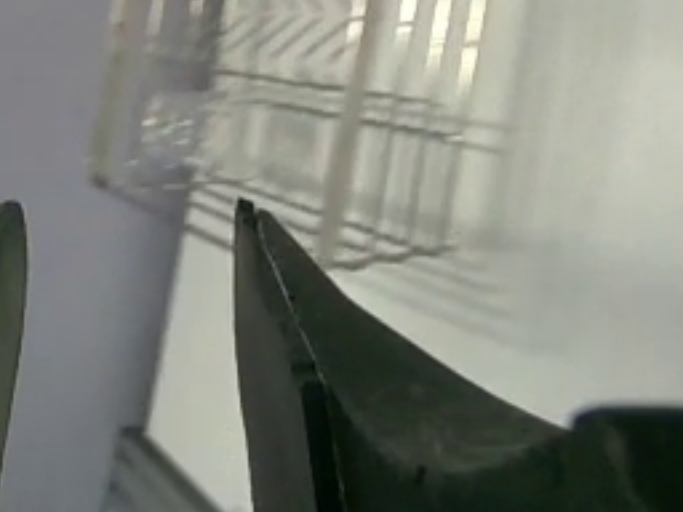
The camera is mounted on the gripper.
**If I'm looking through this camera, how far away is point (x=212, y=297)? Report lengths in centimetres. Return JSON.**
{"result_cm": 81.4}

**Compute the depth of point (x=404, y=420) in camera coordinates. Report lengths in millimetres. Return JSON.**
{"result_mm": 80}

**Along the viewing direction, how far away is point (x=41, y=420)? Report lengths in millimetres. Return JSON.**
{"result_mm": 872}

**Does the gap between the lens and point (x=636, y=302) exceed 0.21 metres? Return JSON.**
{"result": true}

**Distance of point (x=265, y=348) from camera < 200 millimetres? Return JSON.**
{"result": true}

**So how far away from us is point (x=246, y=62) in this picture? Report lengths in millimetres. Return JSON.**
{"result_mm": 795}

